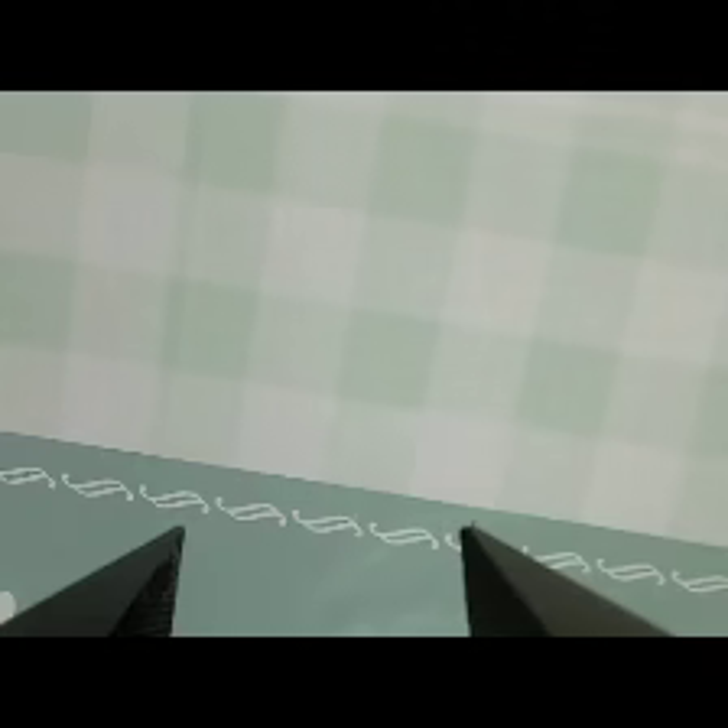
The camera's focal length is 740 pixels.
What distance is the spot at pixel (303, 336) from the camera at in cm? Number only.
32.6
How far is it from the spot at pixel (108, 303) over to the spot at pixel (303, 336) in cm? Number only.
8.6
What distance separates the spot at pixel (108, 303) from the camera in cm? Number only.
32.5
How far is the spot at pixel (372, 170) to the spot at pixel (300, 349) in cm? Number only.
8.1
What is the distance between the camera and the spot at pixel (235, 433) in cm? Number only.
33.3
